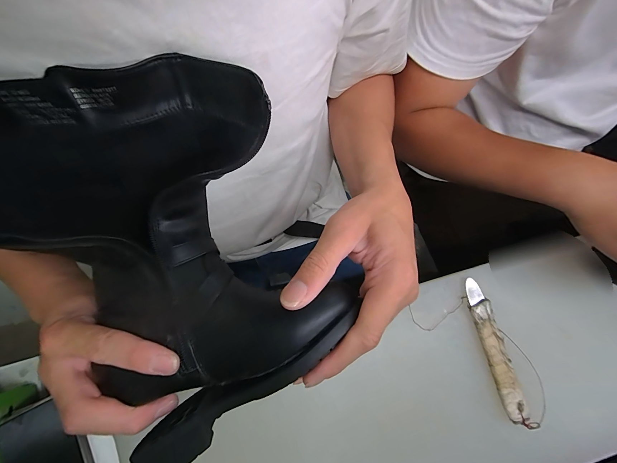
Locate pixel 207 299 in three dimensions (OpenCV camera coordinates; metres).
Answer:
(-0.075, 0.050, 0.202)

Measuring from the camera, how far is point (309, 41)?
0.204 metres

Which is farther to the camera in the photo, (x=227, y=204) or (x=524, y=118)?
(x=524, y=118)

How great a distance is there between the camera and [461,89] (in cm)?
34.3

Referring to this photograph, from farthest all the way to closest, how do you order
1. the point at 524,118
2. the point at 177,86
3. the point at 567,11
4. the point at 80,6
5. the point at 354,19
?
1. the point at 524,118
2. the point at 567,11
3. the point at 354,19
4. the point at 177,86
5. the point at 80,6

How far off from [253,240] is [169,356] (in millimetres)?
194

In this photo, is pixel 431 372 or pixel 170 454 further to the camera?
pixel 431 372

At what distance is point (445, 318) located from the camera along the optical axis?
349mm

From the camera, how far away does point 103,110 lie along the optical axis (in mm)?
175

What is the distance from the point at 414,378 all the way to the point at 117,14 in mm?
414

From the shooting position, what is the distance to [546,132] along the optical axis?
434 millimetres

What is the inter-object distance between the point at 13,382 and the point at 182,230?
0.350m

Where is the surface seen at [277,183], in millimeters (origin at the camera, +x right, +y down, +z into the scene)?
(-36, -55, 313)

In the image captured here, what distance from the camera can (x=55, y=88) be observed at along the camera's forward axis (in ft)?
0.533

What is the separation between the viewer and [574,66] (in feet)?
1.101

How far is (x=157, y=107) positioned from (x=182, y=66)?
0.033m

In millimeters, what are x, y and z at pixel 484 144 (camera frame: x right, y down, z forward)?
(213, -105, 330)

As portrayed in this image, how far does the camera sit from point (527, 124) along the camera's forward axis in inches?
16.86

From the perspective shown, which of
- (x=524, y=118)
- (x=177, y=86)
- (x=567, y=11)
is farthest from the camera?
(x=524, y=118)

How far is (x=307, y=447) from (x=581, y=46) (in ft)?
1.807

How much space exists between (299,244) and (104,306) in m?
0.315

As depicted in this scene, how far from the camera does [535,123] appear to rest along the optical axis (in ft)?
1.387

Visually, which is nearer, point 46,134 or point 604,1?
point 46,134
